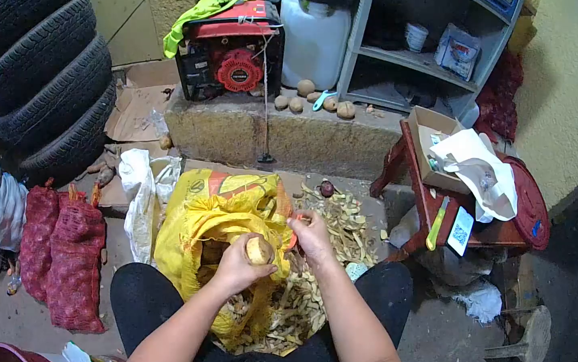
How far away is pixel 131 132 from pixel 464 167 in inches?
52.05

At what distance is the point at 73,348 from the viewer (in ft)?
1.182

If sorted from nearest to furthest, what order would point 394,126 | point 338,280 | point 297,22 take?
point 338,280 < point 297,22 < point 394,126

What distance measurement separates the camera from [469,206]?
0.609m

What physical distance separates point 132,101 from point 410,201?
1.532 metres

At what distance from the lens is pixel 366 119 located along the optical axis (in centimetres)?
89.9

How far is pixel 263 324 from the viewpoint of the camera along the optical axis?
2.181ft

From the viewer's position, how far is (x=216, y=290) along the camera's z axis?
1.076 ft

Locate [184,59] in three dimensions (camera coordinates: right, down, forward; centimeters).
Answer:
(-34.5, -42.7, 72.3)

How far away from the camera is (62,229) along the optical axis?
649 mm

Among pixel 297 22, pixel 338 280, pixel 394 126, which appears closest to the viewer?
pixel 338 280

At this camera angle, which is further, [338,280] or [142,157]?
[142,157]

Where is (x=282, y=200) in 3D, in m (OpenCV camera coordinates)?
(-0.022, 0.066, 0.826)

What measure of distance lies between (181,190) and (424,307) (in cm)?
108.4

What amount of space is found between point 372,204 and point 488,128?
2.424 feet

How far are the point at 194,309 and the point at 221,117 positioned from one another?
2.371 feet

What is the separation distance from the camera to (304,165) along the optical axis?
109.1 centimetres

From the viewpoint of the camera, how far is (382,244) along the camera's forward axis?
3.204ft

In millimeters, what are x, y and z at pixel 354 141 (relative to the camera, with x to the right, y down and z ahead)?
(261, -157, 947)

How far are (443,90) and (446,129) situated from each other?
0.292 metres

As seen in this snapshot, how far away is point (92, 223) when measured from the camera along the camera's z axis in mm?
739

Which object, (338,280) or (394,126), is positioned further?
(394,126)

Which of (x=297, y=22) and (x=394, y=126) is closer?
(x=297, y=22)
